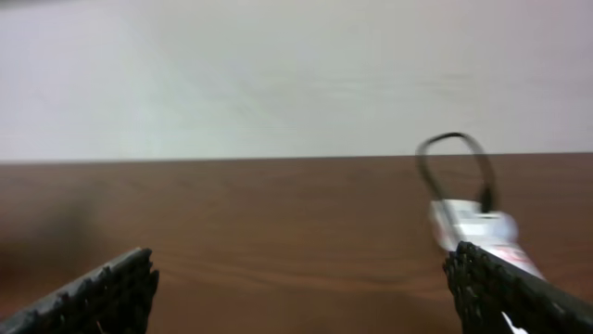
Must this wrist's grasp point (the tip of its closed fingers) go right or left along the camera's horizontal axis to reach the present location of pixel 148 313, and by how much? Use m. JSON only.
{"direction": "left", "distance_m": 0.042}

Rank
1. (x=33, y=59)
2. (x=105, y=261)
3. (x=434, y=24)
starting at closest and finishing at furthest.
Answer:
(x=105, y=261) → (x=434, y=24) → (x=33, y=59)

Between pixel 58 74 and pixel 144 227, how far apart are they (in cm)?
44.2

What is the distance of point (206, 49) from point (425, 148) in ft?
1.549

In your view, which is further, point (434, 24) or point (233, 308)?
point (434, 24)

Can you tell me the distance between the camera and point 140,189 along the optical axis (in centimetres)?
58.1

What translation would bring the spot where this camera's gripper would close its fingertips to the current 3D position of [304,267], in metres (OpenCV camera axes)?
(0.013, 0.085, 0.260)

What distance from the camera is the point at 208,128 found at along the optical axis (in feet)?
2.112

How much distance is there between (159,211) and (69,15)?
1.442 ft

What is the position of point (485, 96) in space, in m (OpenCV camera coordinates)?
(0.345, -0.126, 0.538)

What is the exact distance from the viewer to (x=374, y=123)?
0.593 meters

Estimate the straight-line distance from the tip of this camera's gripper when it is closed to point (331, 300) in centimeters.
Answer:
24.1

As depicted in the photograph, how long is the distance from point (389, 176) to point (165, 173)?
0.454 meters

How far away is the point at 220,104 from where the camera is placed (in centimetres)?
61.8

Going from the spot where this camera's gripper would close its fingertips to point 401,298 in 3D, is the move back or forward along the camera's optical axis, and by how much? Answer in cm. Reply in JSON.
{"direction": "forward", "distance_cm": 20.7}

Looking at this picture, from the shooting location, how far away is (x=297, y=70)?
57.1 centimetres

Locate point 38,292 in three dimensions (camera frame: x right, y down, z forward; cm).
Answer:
(-31.1, 15.5, 36.3)

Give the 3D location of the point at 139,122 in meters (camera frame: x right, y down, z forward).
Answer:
(-0.341, -0.096, 0.661)

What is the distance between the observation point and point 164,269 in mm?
375

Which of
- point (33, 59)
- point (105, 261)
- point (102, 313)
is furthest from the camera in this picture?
point (33, 59)

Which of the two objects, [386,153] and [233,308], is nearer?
[233,308]

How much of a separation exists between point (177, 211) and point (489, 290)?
19.14 inches

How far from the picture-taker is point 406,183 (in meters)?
0.502

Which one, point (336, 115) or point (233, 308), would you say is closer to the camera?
point (233, 308)

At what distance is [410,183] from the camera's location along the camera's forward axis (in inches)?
19.69

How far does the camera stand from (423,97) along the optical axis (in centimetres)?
55.7

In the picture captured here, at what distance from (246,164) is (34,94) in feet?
1.685
